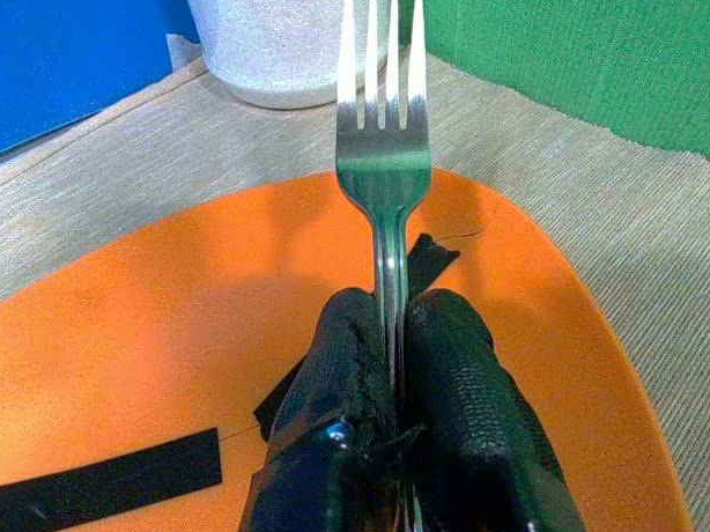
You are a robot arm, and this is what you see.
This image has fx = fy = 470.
**Question:** Which has the larger depth value, the fork at (x=385, y=165) or the point at (x=689, y=401)?
**Answer:** point at (x=689, y=401)

**Question:** Is the point at (x=254, y=434) further away from the camera than the point at (x=13, y=141)?
**Answer:** No

**Question:** Can you tell how far the point at (x=341, y=89) is from the camera? Answer in mm.
**Answer:** 117

**Question:** the depth at the point at (x=697, y=174)? Answer in mm.
**Answer:** 205

